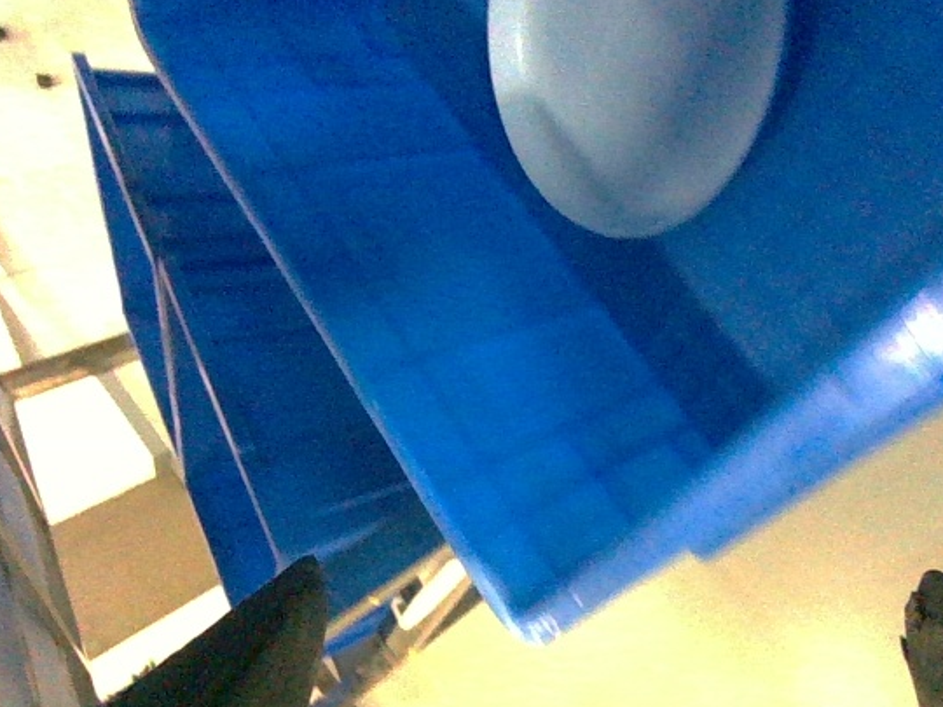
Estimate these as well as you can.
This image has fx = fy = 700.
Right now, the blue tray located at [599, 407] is 27.4 centimetres from the gripper tips.
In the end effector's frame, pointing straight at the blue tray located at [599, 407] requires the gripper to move down.
